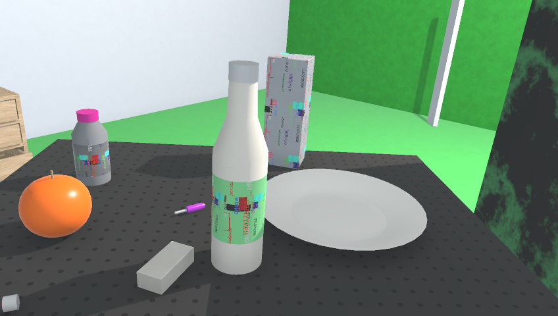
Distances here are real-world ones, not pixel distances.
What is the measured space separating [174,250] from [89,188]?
9.74 inches

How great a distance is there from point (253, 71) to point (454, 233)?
1.246 ft

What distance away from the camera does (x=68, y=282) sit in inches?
17.26

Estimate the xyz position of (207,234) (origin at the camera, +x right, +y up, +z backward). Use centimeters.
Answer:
(-9.3, -9.9, -54.2)

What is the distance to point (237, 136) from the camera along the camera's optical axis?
1.369 ft

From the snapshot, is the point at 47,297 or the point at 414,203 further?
the point at 414,203

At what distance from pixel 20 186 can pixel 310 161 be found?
0.486 metres

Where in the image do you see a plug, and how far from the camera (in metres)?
(191, 209), 0.586 metres

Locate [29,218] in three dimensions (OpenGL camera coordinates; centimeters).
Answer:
(-28.4, -6.9, -47.5)

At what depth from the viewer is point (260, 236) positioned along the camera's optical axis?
0.469 m

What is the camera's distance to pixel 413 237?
0.523m

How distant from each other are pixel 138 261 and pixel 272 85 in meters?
0.375

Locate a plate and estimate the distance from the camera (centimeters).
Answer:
(343, 209), 62.2 centimeters

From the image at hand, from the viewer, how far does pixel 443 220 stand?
0.622 m

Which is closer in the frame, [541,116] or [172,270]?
[172,270]

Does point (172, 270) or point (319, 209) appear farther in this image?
point (319, 209)

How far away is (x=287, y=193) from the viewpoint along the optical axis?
0.645 metres

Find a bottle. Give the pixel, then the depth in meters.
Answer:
(239, 177), 0.425 meters

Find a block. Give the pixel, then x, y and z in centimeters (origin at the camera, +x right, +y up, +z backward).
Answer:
(165,267), at (-12.0, -11.6, -43.9)

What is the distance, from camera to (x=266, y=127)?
750 millimetres

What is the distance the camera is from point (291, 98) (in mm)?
720
